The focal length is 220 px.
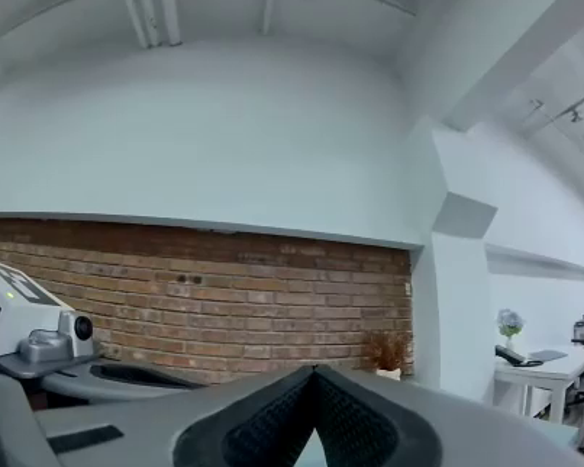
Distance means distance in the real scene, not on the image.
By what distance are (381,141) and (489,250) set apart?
3.281 feet

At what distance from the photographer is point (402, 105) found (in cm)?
136.9

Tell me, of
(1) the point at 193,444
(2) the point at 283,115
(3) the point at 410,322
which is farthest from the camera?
(2) the point at 283,115

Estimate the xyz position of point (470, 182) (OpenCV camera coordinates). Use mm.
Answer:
(894, -288, 904)

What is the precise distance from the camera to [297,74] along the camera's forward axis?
1.292 m

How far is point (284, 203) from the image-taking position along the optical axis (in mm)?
954

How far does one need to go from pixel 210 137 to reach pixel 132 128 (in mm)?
448

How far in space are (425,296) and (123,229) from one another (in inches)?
59.31

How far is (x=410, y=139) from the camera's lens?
1165 mm

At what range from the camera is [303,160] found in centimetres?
105.1

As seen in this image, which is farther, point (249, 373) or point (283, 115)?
point (283, 115)

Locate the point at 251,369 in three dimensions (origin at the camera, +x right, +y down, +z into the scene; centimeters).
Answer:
(-18.3, 56.6, 82.0)

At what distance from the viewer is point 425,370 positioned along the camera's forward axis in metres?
0.806

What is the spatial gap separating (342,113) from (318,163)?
0.436m

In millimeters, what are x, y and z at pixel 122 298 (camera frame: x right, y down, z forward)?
(-771, 268, 844)

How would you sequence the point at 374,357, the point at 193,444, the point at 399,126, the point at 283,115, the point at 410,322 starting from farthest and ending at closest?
the point at 399,126 > the point at 283,115 > the point at 410,322 > the point at 374,357 > the point at 193,444

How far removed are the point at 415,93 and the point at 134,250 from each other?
1.953 m

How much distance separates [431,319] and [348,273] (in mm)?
462

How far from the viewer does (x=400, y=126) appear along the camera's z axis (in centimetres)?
127.3

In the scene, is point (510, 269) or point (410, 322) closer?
point (410, 322)

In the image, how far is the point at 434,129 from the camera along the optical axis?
100.8 cm

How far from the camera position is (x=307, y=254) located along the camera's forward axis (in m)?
1.029

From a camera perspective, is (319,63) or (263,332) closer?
(263,332)
